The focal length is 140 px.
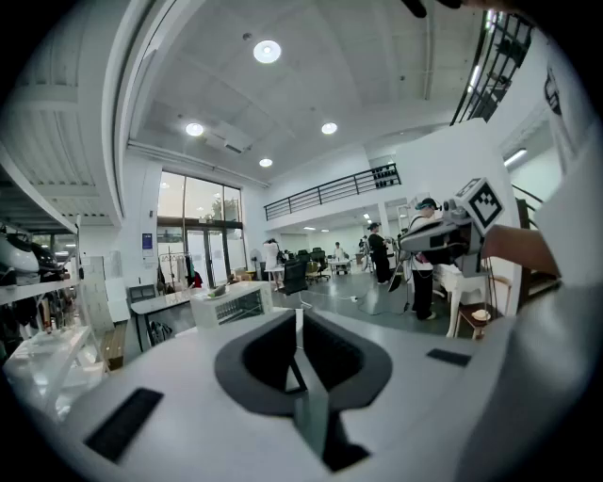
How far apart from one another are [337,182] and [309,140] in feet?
6.77

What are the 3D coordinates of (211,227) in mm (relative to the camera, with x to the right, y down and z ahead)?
(-3405, -551, 5026)

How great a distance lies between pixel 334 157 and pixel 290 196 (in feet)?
8.36

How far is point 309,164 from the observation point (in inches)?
234.58

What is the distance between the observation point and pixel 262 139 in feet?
15.69

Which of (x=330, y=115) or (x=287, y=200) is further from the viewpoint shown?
(x=287, y=200)

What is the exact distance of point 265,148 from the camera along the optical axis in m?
5.22

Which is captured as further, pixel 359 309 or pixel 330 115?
pixel 330 115

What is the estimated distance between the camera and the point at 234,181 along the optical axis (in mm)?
5734

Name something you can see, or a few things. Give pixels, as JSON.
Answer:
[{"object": "toaster oven", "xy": [231, 303]}]

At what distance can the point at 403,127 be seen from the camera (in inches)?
147.24

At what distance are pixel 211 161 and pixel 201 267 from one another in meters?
4.05

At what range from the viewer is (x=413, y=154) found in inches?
101.95

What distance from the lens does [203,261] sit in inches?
180.76

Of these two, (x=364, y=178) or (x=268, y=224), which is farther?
(x=268, y=224)

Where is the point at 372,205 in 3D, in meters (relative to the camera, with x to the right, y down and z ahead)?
(2.670, -1.299, 4.730)

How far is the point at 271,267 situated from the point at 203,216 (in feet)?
11.20

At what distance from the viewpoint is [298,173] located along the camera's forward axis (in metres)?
6.21
